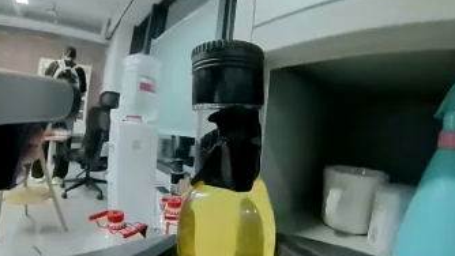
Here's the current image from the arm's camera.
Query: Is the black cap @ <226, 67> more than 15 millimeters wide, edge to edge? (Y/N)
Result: Y.
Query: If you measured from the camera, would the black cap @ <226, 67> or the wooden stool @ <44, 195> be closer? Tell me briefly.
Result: Going with the black cap.
